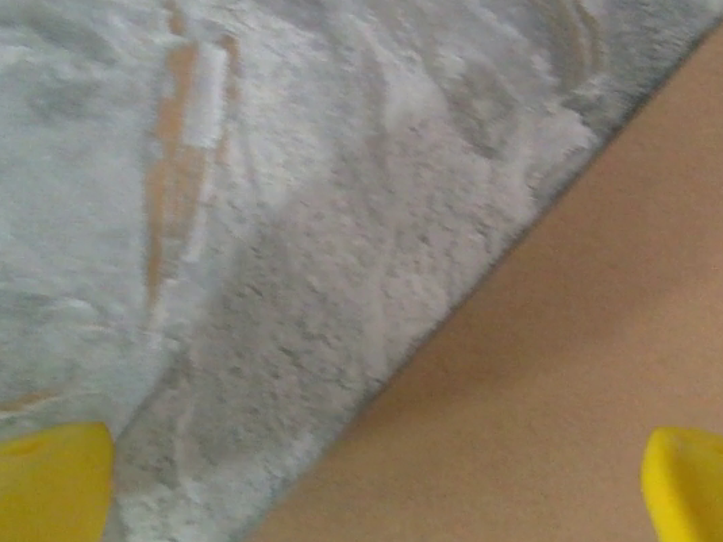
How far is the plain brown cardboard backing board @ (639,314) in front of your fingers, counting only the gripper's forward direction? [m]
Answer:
0.038 meters
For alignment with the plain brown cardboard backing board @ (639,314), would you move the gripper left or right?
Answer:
right
